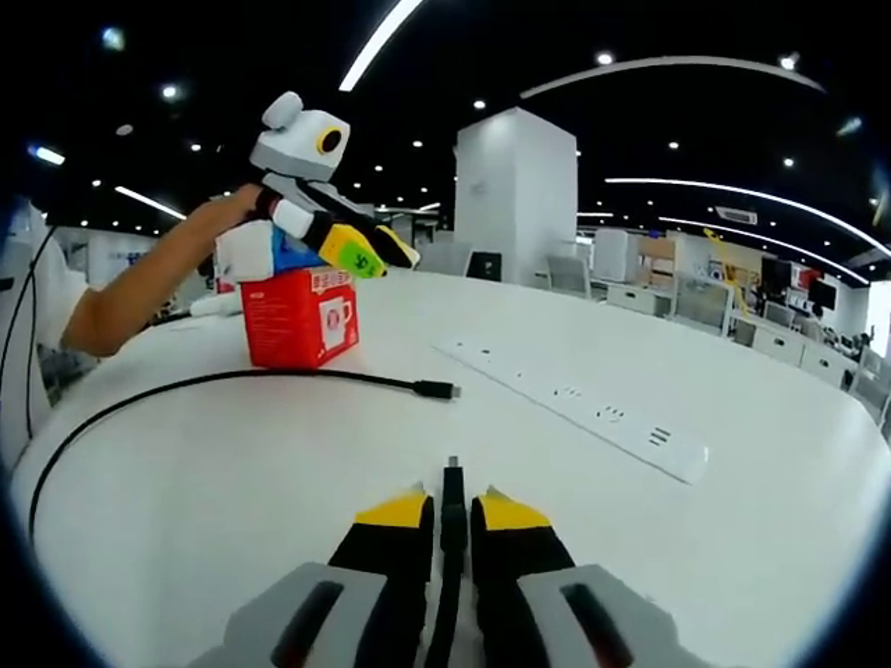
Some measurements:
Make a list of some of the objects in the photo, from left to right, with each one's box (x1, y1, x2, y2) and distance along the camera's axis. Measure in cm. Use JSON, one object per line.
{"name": "red cardboard box", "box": [241, 267, 358, 369], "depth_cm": 23.2}
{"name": "gray office chair", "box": [418, 242, 473, 277], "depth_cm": 167.5}
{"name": "white power strip", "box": [434, 341, 709, 484], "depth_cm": 15.1}
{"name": "white pillar", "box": [455, 109, 578, 285], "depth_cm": 226.4}
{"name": "black monitor", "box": [466, 252, 503, 283], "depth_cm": 252.6}
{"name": "gray office chair", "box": [547, 256, 590, 299], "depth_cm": 208.9}
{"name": "white cabinet", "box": [607, 284, 671, 316], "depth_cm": 166.5}

